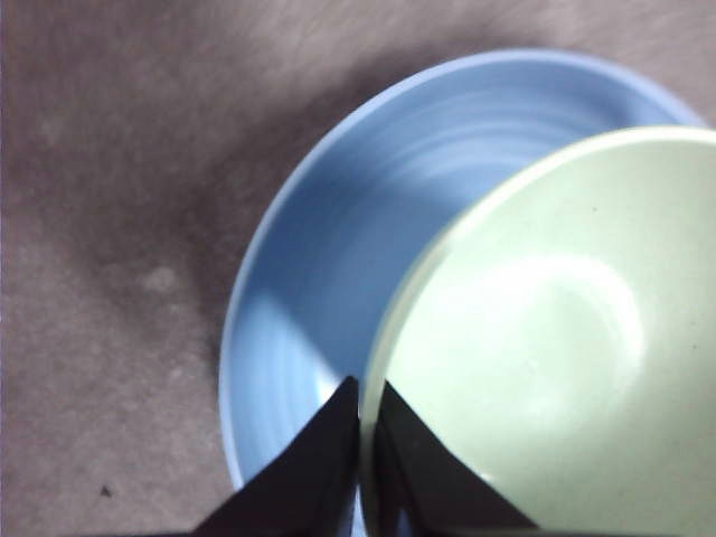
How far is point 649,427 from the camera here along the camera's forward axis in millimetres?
166

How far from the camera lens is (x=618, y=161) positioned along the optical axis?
0.126m

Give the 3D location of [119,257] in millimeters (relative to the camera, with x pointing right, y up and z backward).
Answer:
(-76, 3, -156)

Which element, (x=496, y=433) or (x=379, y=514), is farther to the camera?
(x=496, y=433)

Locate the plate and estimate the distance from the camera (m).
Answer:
[337,257], 0.167 m

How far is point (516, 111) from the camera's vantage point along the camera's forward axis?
171mm

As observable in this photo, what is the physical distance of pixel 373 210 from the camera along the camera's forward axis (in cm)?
17.1

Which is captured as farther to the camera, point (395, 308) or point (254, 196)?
point (254, 196)

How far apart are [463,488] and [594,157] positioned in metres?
0.086

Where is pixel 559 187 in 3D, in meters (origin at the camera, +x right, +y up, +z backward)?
(0.052, 0.022, -0.136)

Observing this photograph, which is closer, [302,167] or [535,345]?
[302,167]

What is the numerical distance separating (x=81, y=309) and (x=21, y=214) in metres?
0.032

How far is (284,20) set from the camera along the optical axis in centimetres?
16.3

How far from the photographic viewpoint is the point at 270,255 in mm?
150

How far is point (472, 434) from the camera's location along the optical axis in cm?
15.7

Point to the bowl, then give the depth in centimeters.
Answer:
(559, 348), 16.9 centimeters

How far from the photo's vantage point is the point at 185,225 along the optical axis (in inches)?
6.30

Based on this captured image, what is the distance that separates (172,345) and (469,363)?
0.309 feet

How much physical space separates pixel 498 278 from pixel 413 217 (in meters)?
0.036
